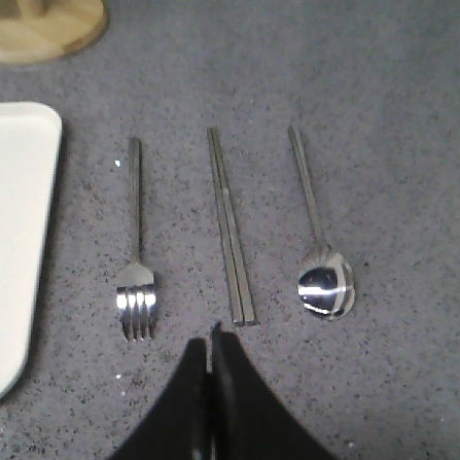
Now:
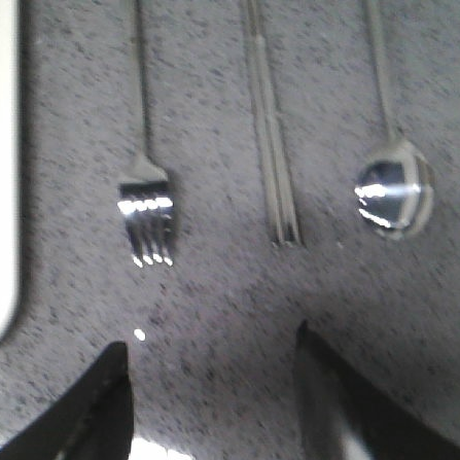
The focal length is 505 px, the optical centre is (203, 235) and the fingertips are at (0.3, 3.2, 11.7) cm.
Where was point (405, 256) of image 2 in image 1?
[339, 331]
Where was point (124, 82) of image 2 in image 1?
[125, 217]
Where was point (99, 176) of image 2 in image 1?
[101, 277]
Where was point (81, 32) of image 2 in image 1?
[98, 188]
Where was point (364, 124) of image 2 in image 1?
[302, 242]
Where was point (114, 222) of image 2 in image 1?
[110, 309]
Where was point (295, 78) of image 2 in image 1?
[251, 214]
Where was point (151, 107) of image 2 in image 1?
[145, 232]
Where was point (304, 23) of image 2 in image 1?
[257, 182]
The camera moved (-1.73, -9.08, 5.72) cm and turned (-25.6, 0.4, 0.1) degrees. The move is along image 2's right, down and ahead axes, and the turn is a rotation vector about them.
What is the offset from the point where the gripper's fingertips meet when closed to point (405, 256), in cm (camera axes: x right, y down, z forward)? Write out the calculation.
Match in image 1: (339, 331)
Lens distortion: small
Corrected for the turn = (339, 331) rotated by (25.6, -0.4, -0.1) degrees = (337, 101)
Shift in y = 101 - 256 = -155 px
Pixels from centre = 101 - 235 = -134 px
Depth = (focal length * move down - pixels from centre * move ahead) / shift = (505 * (-9.08) - (-134) * 5.72) / (-155) = (-4585.4 - (-766.48)) / (-155) = -3818.92 / (-155) = 24.6 cm
Right of the camera = (x - centre x) * depth / focal length = (405 - 203) * 24.6 / 505 = 9.8 cm
Down from the camera = (y - centre y) * depth / focal length = (256 - 235) * 24.6 / 505 = 1.0 cm
Offset = (right, down, depth) - fingertips = (9.8, 1.0, 24.6) - (0.3, 3.2, 11.7) = (9.5, -2.2, 12.9) cm
Between the fingers? no
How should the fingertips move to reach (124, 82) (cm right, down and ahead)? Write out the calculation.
Match in image 1: (125, 217)
Lens distortion: small
Corrected for the turn = (125, 217) rotated by (25.6, -0.4, -0.1) degrees = (111, -29)
Shift in y = -29 - 82 = -111 px
Pixels from centre = -29 - 235 = -264 px
Depth = (focal length * move down - pixels from centre * move ahead) / shift = (505 * (-9.08) - (-264) * 5.72) / (-111) = (-4585.4 - (-1510.08)) / (-111) = -3075.32 / (-111) = 27.7 cm
Right of the camera = (x - centre x) * depth / focal length = (124 - 203) * 27.7 / 505 = -4.3 cm
Down from the camera = (y - centre y) * depth / focal length = (82 - 235) * 27.7 / 505 = -8.4 cm
Offset = (right, down, depth) - fingertips = (-4.3, -8.4, 27.7) - (0.3, 3.2, 11.7) = (-4.6, -11.6, 16.0) cm
Between the fingers? no
